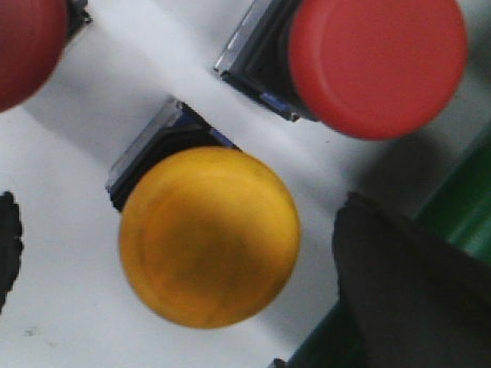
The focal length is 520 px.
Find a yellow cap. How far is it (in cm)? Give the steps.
Location: (208, 235)
Edges: (144, 301), (273, 172)
Size in the image = sqrt((273 - 144)^2 + (301 - 172)^2) = 182 px
Actual size: about 3.7 cm
Distance = focal length * actual size / size in the image = 520 * 3.7 / 182 = 10.6 cm
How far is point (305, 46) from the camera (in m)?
0.10
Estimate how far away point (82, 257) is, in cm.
17.8
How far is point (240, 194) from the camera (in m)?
0.10
